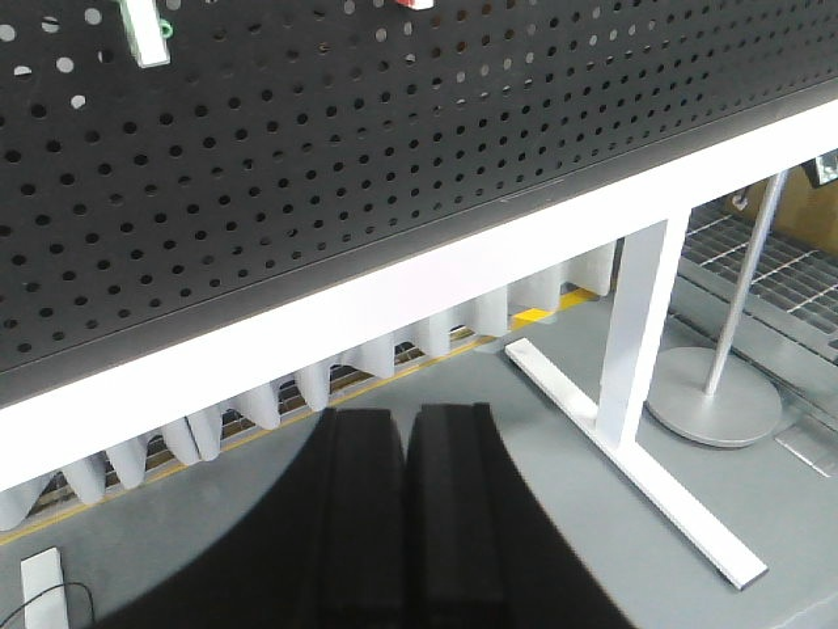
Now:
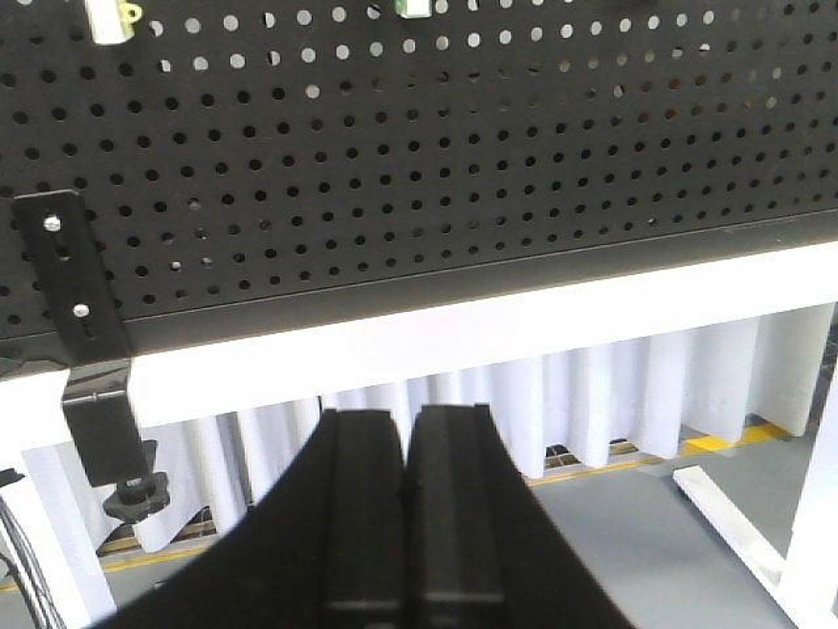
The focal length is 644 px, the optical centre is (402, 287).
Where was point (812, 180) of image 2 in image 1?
[571, 144]
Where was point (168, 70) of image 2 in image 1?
out of view
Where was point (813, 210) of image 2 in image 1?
[574, 169]
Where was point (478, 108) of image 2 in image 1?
[248, 133]
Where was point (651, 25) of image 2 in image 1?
[408, 31]
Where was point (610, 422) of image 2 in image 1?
[449, 315]
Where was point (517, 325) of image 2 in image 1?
[326, 323]
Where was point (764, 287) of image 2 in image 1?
[539, 245]
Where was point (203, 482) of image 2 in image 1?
hidden
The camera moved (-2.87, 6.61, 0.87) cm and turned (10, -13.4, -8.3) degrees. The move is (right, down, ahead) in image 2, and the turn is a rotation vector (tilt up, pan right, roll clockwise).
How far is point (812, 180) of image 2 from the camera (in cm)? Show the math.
Same point in image 1: (571, 144)
Lens distortion: small
Without the rotation = (571, 144) rotated by (-10, 13.4, 8.3) degrees = (753, 290)
Parallax in y = 290 − 180 = 110 px
Pixels from centre = 290 − 287 = 3 px
Depth = (focal length × move down − pixels from centre × move ahead) / parallax = (644 × 6.61 − 3 × 0.87) / 110 = (4256.84 − 2.61) / 110 = 4254.23 / 110 = 38.7 cm
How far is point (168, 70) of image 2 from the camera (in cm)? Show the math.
Same point in image 1: out of view, so can't triangulate
Depth by eye ≈ 28.1 cm
